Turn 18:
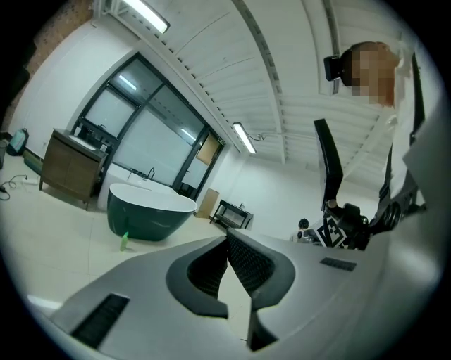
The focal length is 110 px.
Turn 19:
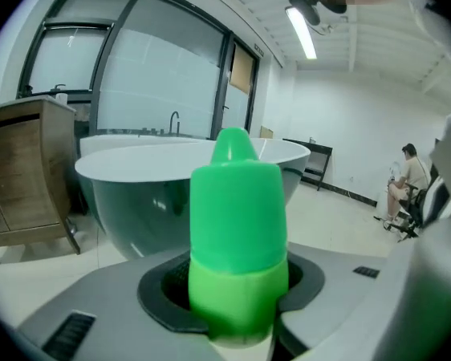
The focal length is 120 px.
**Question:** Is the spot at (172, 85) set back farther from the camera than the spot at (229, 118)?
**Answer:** nope

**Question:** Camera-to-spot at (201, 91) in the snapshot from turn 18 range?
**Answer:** Close to 196 cm.

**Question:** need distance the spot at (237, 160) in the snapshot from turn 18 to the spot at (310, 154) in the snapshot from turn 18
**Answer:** I'd say 233 cm.

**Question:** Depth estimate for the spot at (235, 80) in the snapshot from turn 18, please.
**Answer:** It's roughly 150 cm from the lens.

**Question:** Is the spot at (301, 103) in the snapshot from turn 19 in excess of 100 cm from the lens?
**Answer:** yep

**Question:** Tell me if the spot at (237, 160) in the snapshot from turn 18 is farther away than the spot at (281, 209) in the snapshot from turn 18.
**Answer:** yep

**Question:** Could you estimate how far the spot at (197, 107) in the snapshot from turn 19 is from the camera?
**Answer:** 153 cm or so.

